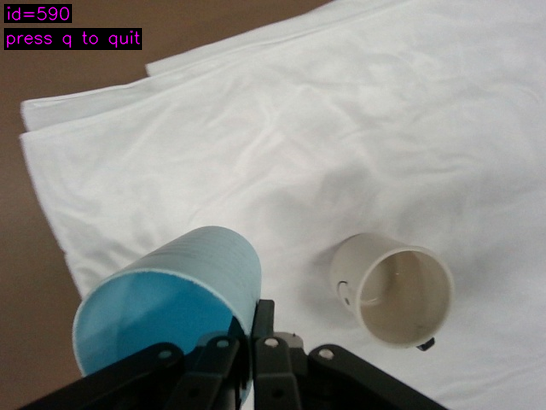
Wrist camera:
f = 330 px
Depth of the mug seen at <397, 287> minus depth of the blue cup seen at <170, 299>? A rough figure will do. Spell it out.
Seventeen centimetres.

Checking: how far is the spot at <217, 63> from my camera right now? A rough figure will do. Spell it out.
Thirty-two centimetres.

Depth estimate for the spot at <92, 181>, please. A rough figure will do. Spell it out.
Thirty-two centimetres.

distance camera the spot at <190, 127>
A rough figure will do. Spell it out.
Thirty-three centimetres.

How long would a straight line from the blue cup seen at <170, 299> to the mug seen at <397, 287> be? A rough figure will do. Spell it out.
Twenty-six centimetres.

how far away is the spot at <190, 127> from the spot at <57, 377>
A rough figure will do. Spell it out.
Thirty centimetres.

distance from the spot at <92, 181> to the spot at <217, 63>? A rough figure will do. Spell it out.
Seventeen centimetres.

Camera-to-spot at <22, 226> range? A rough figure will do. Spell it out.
Thirty-two centimetres.

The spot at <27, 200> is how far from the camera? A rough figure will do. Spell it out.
Thirty-two centimetres.

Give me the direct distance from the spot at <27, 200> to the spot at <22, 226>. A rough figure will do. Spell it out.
Three centimetres.

